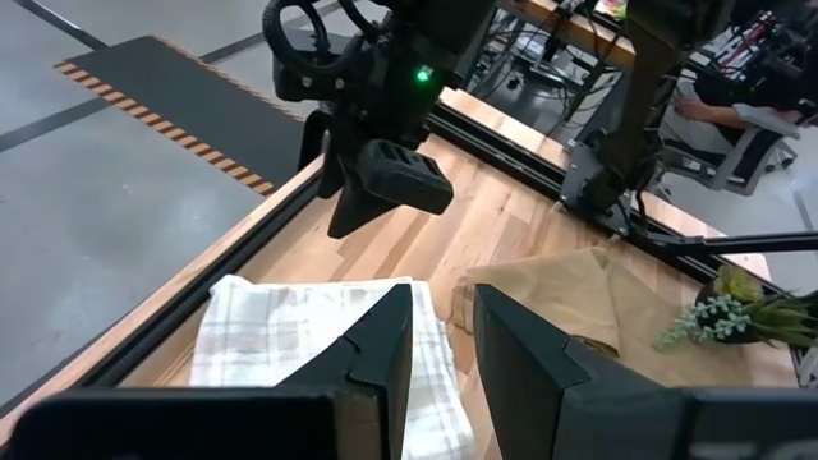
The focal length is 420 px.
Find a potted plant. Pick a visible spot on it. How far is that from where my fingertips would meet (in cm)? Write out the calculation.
Where the fingertips would meet: at (450, 306), depth ≈ 11.0 cm
Potted plant: at (734, 314), depth ≈ 55.8 cm
Forward = object depth - fingertip depth = 55.8 - 11.0 = 44.8 cm
Right of the fingertips ≈ 43.0 cm
Down from the fingertips ≈ 9.2 cm
Distance = sqrt(forward^2 + right^2 + down^2) = sqrt(44.8^2 + 43.0^2 + 9.2^2) = 62.8 cm
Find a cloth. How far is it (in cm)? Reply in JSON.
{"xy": [271, 323], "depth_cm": 40.6}
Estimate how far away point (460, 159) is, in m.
0.71
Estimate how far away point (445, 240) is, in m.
0.58
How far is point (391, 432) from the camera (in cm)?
7.1
